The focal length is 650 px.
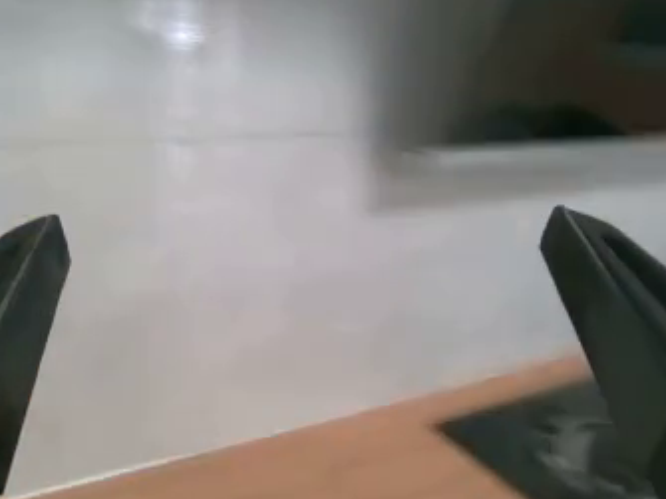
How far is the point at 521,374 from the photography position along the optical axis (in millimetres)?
1160

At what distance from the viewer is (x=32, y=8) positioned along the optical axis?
1.884 ft

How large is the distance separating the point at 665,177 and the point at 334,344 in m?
0.705

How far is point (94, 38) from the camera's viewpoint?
613 millimetres

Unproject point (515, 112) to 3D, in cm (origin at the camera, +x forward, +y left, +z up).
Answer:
(74.4, -19.7, 15.2)

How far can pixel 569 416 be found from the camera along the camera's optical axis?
1.018m

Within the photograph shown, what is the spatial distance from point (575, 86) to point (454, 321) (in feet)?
1.345

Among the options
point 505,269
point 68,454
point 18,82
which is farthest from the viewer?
point 505,269

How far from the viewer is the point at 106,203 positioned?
26.36 inches

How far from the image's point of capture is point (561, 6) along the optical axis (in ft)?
2.265

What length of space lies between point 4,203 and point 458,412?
2.317ft

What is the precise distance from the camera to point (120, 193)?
0.676 meters

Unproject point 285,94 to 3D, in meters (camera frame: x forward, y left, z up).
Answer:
(0.746, 0.059, 0.179)

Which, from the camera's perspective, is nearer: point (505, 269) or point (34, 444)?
point (34, 444)

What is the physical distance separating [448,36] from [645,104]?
0.857ft

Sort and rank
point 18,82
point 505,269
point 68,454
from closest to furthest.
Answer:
point 18,82 → point 68,454 → point 505,269

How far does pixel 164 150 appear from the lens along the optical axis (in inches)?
27.08

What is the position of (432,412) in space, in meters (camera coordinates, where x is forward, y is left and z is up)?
(0.990, -0.143, -0.246)

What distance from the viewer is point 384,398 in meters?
1.007

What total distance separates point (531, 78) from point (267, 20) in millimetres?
293

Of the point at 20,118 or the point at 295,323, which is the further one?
the point at 295,323

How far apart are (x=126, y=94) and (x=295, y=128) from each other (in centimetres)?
20.6

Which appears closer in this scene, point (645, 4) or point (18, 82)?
point (18, 82)
